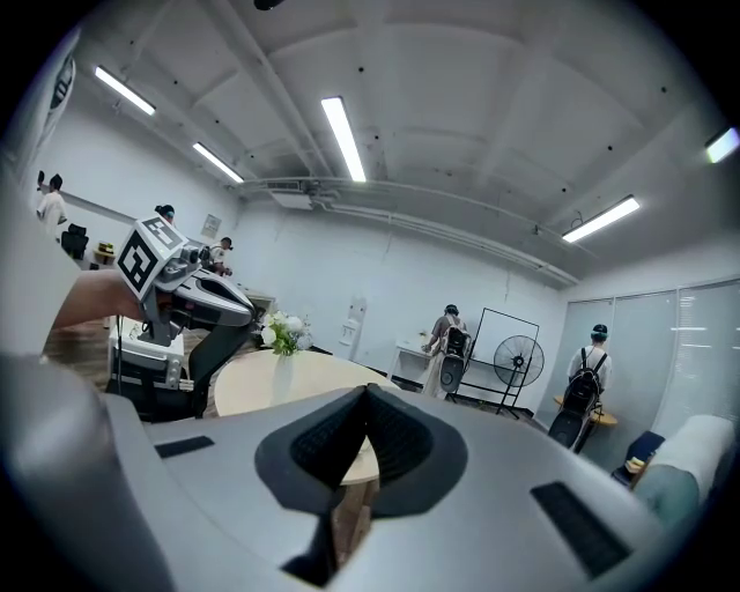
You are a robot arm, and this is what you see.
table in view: yes
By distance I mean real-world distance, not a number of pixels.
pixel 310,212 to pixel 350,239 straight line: 1.20 m
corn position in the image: no corn visible
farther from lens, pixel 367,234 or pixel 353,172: pixel 367,234
